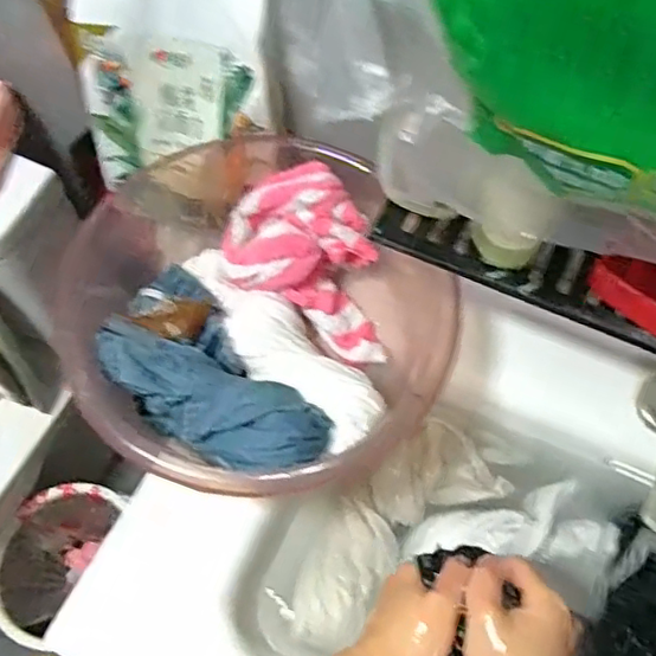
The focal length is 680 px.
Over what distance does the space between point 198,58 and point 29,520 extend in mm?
867

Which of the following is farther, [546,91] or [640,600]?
[640,600]

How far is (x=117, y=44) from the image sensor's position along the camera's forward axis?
60.7cm

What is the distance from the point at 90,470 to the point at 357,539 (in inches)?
27.54

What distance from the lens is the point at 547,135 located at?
319 mm

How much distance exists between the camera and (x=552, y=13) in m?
0.279

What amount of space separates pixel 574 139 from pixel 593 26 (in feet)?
0.173

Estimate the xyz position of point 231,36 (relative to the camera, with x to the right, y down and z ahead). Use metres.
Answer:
(-0.084, -0.254, 0.594)

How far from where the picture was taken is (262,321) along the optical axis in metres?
0.642

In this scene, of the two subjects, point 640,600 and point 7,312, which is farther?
point 7,312

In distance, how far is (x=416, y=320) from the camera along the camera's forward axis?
0.657m

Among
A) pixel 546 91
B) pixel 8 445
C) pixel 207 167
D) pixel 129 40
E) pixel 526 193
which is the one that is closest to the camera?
pixel 546 91

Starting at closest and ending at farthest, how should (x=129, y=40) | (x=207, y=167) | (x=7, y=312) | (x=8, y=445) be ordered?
1. (x=129, y=40)
2. (x=207, y=167)
3. (x=7, y=312)
4. (x=8, y=445)

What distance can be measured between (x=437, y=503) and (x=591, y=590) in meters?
0.158

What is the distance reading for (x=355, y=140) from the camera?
717 millimetres

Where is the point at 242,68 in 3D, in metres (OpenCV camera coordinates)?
(-0.074, -0.225, 0.591)

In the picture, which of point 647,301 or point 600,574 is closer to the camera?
point 647,301

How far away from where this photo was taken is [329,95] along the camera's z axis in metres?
0.387

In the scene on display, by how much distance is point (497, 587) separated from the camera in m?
0.445

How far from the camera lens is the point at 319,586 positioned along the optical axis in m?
0.632

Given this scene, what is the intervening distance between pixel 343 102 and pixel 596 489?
47.3 cm

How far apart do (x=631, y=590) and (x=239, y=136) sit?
559 mm

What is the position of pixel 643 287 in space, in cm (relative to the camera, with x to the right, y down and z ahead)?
(24.3, -3.1, 52.7)
